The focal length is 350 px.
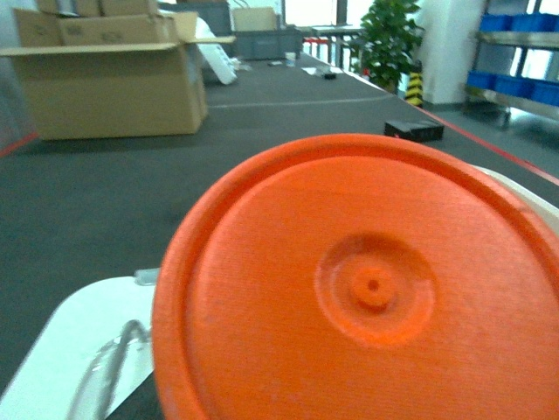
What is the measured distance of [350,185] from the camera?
8.1 centimetres

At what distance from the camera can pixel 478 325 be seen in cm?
6.6

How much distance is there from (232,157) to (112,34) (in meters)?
0.478

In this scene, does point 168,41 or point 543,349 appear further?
point 168,41

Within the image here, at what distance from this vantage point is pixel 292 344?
2.56 inches

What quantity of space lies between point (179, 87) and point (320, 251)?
1.042 meters

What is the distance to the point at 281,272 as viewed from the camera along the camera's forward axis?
0.236ft

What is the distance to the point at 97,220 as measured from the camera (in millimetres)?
628

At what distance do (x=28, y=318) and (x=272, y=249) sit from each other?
0.482 m

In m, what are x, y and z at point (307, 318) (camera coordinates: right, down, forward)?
(0.004, 0.019, 0.068)

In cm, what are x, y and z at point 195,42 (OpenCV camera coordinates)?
(-25.5, -49.4, 98.2)

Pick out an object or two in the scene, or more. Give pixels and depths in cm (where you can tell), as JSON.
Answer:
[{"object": "brown carton", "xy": [106, 83]}, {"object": "capacitor", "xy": [349, 290], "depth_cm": 7.1}]

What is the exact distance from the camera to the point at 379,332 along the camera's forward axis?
67mm

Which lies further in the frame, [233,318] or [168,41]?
[168,41]

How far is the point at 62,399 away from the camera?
0.317 m

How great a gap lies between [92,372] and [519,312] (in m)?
0.382

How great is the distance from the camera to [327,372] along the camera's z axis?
0.063 metres
